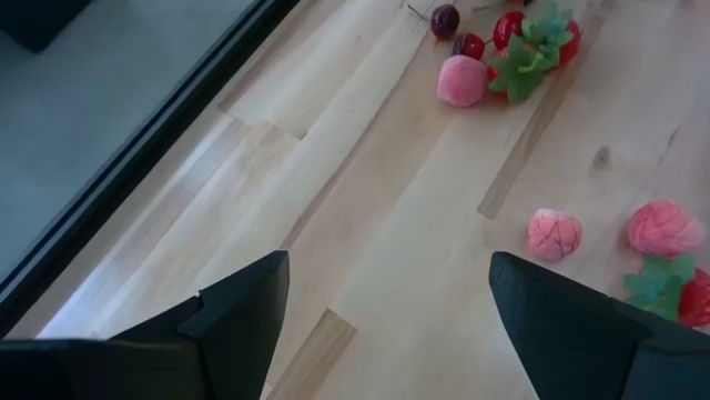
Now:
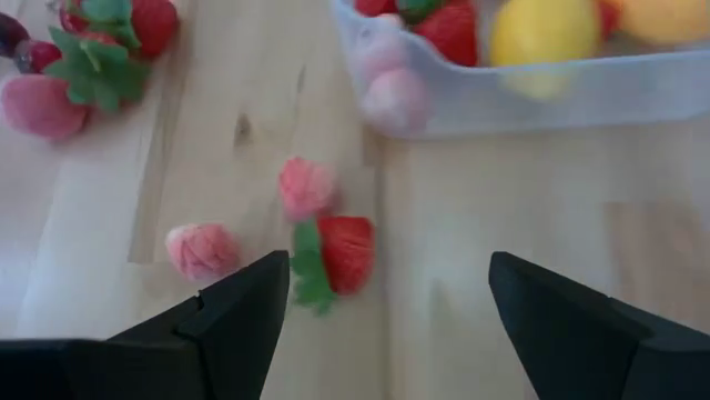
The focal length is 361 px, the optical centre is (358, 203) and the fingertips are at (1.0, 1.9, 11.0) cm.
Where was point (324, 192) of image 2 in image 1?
[692, 241]
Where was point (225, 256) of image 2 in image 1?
[577, 247]
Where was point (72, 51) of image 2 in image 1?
[515, 53]
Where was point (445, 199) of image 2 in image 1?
out of view
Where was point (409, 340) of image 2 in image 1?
out of view
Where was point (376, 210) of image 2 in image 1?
out of view
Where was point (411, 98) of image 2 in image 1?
out of view
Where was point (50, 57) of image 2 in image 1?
[479, 48]
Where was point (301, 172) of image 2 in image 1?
[677, 216]
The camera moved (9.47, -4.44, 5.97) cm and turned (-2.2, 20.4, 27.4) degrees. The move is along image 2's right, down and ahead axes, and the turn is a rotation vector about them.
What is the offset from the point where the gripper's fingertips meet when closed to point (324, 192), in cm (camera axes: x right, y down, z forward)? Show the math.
Same point in image 1: (692, 241)
Lens distortion: small
Without the rotation = (692, 241) rotated by (2.2, -20.4, -27.4) degrees = (493, 121)
Parallax in x = 493 − 324 = 169 px
Pixels from centre = 493 − 358 = 135 px
Depth = (focal length × move right − pixels from centre × move ahead) ÷ parallax = (361 × 9.47 − 135 × 5.97) ÷ 169 = (3418.67 − 805.95) ÷ 169 = 2612.72 ÷ 169 = 15.5 cm
Right of the camera = (x − centre x) × depth ÷ focal length = (324 − 358) × 15.5 ÷ 361 = -1.5 cm
Down from the camera = (y − centre y) × depth ÷ focal length = (192 − 203) × 15.5 ÷ 361 = -0.5 cm
Offset = (right, down, depth) − fingertips = (-1.5, -0.5, 15.5) − (1.0, 1.9, 11.0) = (-2.5, -2.4, 4.5) cm
Between the fingers? no
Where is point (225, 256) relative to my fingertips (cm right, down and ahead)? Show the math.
Same point in image 1: (577, 247)
Lens distortion: small
Without the rotation = (577, 247) rotated by (2.2, -20.4, -27.4) degrees = (425, 165)
Parallax in x = 425 − 225 = 200 px
Pixels from centre = 425 − 358 = 67 px
Depth = (focal length × move right − pixels from centre × move ahead) ÷ parallax = (361 × 9.47 − 67 × 5.97) ÷ 200 = (3418.67 − 399.99) ÷ 200 = 3018.68 ÷ 200 = 15.1 cm
Right of the camera = (x − centre x) × depth ÷ focal length = (225 − 358) × 15.1 ÷ 361 = -5.6 cm
Down from the camera = (y − centre y) × depth ÷ focal length = (256 − 203) × 15.1 ÷ 361 = 2.2 cm
Offset = (right, down, depth) − fingertips = (-5.6, 2.2, 15.1) − (1.0, 1.9, 11.0) = (-6.6, 0.3, 4.1) cm
Between the fingers? no
